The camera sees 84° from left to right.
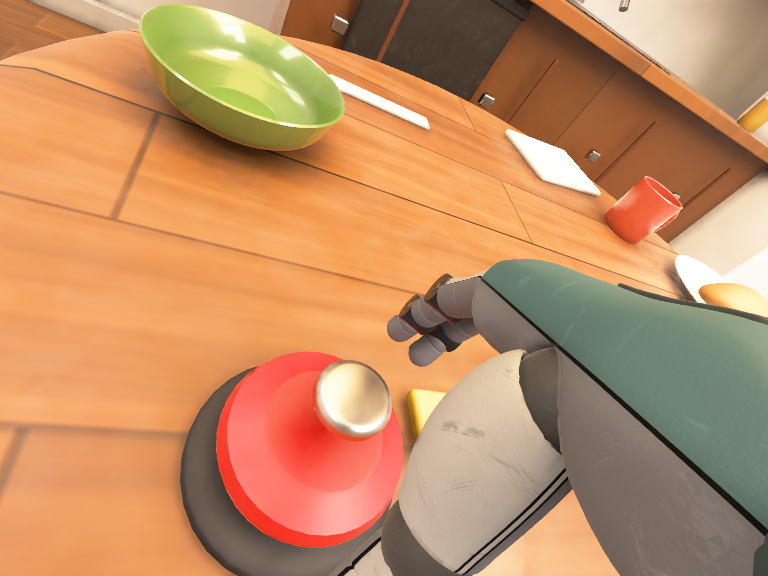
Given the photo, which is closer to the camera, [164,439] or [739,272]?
[164,439]

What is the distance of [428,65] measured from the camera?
1.204 metres

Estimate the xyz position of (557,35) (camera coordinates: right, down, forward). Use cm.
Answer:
(50.6, -73.6, 123.4)

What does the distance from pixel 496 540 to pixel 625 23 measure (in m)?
2.512

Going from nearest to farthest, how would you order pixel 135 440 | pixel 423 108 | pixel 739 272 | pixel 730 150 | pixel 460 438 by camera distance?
pixel 460 438 < pixel 135 440 < pixel 423 108 < pixel 730 150 < pixel 739 272

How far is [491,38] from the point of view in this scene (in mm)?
1170

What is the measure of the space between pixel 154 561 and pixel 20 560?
47mm

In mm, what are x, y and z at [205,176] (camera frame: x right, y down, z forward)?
(-144, -90, 342)

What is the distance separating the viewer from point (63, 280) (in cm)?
23.5

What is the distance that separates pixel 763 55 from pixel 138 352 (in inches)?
121.30

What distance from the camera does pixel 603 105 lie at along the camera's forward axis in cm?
142.6

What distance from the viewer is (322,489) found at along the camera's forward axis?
7.22 inches

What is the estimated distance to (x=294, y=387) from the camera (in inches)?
8.18

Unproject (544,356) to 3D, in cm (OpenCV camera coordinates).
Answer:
(3.2, 1.4, 8.4)

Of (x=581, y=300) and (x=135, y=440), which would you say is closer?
(x=581, y=300)

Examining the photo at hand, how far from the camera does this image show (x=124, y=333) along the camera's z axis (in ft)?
0.764

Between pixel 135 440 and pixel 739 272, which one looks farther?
pixel 739 272

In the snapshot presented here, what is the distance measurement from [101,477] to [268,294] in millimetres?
142

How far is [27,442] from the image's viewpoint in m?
0.184

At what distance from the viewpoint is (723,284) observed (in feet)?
2.333

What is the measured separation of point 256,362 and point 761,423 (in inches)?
9.64

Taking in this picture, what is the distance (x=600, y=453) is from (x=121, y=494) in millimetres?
206

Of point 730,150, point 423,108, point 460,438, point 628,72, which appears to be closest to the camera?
point 460,438
